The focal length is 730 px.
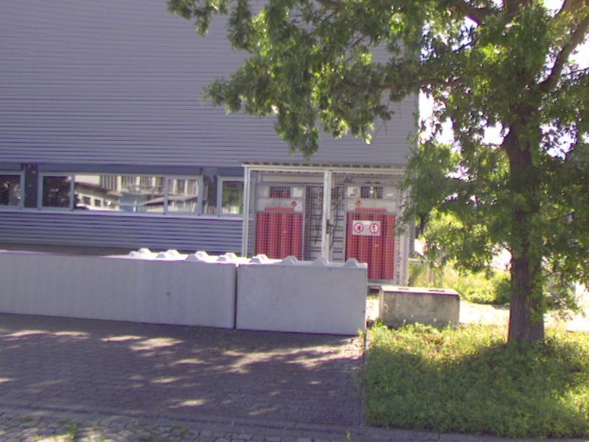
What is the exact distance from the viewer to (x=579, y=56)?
27.0 feet

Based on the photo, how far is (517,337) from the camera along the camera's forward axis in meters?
7.58

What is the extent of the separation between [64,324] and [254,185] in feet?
18.4

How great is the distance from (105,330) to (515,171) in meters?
4.87

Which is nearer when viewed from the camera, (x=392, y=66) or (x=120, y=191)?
(x=392, y=66)

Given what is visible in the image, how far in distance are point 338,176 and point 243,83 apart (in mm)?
5713

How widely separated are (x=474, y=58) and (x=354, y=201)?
5.38m

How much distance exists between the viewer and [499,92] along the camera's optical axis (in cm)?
697

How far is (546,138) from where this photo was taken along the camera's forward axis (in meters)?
7.09

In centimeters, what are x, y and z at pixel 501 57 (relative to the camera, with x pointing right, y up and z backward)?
(202, 154, -719)

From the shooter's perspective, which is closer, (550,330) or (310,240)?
(550,330)

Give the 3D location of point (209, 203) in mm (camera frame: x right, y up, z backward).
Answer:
(-2396, 477, -20364)

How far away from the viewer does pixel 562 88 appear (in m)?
7.79

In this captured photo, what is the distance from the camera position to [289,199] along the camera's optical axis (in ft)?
44.4

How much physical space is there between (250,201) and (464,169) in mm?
6583

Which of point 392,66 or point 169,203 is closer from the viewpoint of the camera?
point 392,66

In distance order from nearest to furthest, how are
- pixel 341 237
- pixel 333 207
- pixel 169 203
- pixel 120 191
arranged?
pixel 341 237 < pixel 333 207 < pixel 169 203 < pixel 120 191

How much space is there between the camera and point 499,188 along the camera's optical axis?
23.6 ft

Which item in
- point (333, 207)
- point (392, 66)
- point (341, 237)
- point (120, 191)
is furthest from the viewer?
point (120, 191)

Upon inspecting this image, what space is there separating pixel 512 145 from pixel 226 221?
43.2ft

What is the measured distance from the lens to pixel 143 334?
27.2 ft

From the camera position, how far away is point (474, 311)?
9990 millimetres

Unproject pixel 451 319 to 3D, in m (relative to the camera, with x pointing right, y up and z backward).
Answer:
(1.99, -1.20, -9.31)
